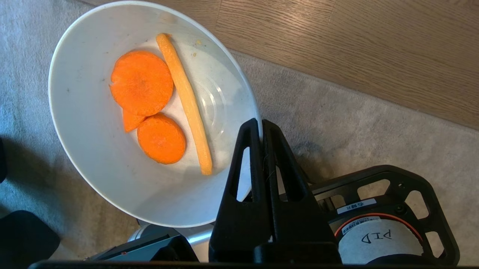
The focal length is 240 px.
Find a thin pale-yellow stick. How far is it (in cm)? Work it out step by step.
Pixel: (173, 62)
Endpoints: (163, 33), (211, 173)
Span in pixels = sqrt((211 - 163)**2 + (173 - 33)**2) = 148 px
Actual span ~ 9.3 cm
Distance = focal length * actual span / span in pixels = 240 * 9.3 / 148 = 15.1 cm
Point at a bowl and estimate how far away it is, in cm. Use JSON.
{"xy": [163, 193], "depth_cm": 16.2}
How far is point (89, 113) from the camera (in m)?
0.147
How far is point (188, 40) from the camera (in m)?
0.140
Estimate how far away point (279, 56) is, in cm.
72.0
